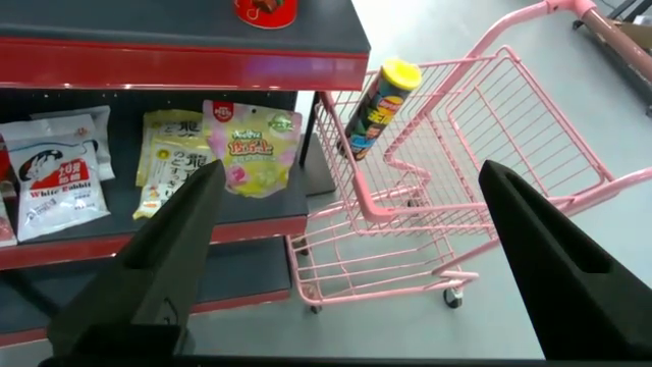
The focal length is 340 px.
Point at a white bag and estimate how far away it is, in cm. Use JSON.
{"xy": [56, 174], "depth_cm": 59.5}
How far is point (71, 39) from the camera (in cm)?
28.1
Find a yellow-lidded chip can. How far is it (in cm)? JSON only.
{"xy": [377, 102], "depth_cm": 56.3}
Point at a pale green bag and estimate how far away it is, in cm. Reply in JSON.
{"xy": [250, 148], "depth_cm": 60.4}
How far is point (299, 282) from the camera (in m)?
1.012
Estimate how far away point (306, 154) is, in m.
1.302
